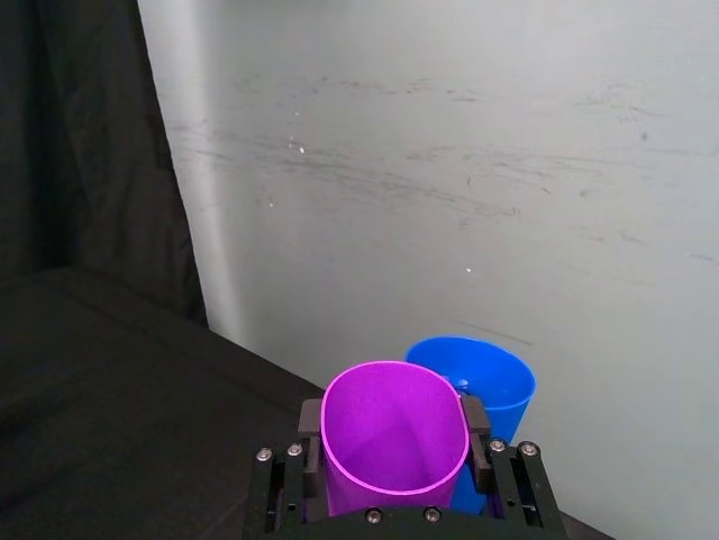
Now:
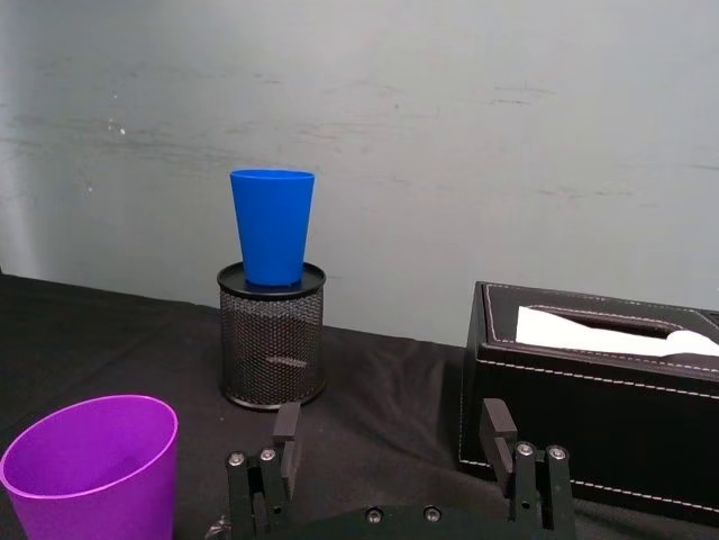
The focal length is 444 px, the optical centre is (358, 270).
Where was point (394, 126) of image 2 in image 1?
[638, 164]
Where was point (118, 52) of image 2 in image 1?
[301, 66]
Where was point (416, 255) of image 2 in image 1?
[643, 338]
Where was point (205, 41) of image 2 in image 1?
[390, 50]
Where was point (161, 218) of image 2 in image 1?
[333, 243]
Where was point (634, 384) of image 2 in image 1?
out of view
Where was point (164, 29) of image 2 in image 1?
[347, 39]
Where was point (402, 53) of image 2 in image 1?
[670, 57]
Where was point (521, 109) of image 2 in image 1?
out of view
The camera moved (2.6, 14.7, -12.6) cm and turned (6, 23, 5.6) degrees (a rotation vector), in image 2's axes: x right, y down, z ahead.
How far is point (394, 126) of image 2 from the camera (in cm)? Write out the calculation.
In image 1: (638, 164)
Lens distortion: small
Without the rotation = (638, 164) rotated by (-6, -23, -5.6) degrees = (420, 209)
Disparity in y = 209 - 126 = 83 px
Pixels from centre = 209 - 270 = -61 px
Depth = (focal length * move down - pixels from centre * move ahead) / disparity = (444 * 14.7 - (-61) * (-12.6)) / 83 = (6526.8 - 768.6) / 83 = 5758.2 / 83 = 69.4 cm
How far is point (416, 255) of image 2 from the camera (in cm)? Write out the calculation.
In image 1: (643, 338)
Lens distortion: small
Without the rotation = (643, 338) rotated by (-6, -23, -5.6) degrees = (443, 356)
Disparity in y = 356 - 255 = 101 px
Pixels from centre = 356 - 270 = 86 px
Depth = (focal length * move down - pixels from centre * move ahead) / disparity = (444 * 14.7 - 86 * (-12.6)) / 101 = (6526.8 - (-1083.6)) / 101 = 7610.4 / 101 = 75.4 cm
